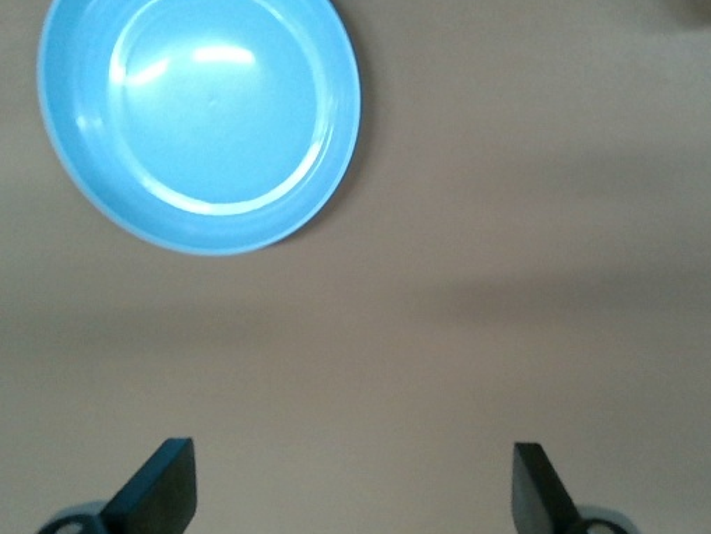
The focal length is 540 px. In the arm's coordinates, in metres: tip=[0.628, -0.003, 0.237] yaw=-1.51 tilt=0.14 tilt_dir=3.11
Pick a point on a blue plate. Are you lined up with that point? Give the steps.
Blue plate: pixel (200, 84)
Spot straight below the gripper: (380, 258)
Offset right in the image ~ -0.114 m
Offset up in the image ~ 0.120 m
Image right, in the arm's axes = (cos(yaw), sin(yaw)) = (cos(-1.51), sin(-1.51)) = (0.061, -0.998)
Image up, in the arm's axes = (-sin(yaw), cos(yaw)) = (0.998, 0.061)
Move = offset right * image right + offset up * image up = -0.114 * (0.061, -0.998) + 0.120 * (0.998, 0.061) = (0.113, 0.121) m
New position = tip + move = (0.628, -0.003) + (0.113, 0.121) = (0.741, 0.118) m
Length of the move = sqrt(0.113**2 + 0.121**2) = 0.166 m
Lined up (within 0.02 m)? 0.166 >= 0.02, so no
